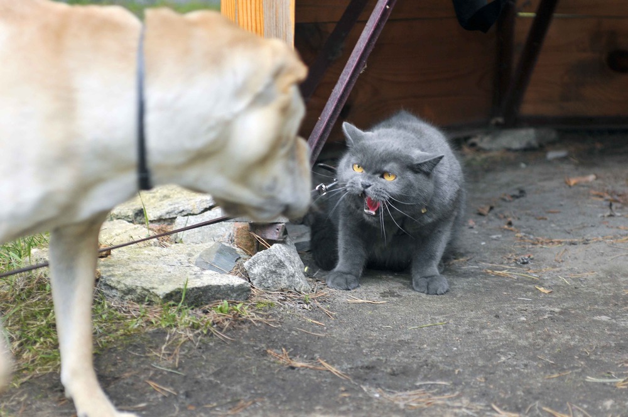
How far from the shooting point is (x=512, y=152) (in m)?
6.86

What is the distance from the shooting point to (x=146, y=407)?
2.22 metres

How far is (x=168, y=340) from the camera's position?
2.67 metres

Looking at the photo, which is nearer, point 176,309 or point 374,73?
point 176,309

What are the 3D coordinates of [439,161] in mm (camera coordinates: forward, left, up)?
(3637, -723, 269)

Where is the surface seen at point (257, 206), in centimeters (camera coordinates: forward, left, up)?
(189, 17, 0)

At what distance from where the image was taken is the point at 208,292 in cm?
298

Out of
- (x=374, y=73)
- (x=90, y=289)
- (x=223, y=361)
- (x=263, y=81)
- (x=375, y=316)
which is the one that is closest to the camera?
(x=263, y=81)

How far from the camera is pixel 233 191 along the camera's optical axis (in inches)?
71.2

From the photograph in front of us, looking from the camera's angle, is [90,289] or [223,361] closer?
[90,289]

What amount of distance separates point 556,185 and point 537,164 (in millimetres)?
741

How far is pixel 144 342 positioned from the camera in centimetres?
266

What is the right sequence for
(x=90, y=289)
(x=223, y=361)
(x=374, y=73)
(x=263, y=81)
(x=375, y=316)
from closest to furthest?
(x=263, y=81) → (x=90, y=289) → (x=223, y=361) → (x=375, y=316) → (x=374, y=73)

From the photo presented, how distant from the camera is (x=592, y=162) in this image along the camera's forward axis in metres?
6.33

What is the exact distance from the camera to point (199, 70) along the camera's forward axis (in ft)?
5.44

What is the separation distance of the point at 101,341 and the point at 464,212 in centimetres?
253

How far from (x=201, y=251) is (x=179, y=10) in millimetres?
4503

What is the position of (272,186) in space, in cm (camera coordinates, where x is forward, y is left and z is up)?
(184, 12, 6)

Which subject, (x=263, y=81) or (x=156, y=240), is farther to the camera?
(x=156, y=240)

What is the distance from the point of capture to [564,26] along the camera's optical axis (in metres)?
6.72

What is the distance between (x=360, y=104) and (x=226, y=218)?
9.52 feet

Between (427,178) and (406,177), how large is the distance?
154 mm

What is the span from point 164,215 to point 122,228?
1.29 ft
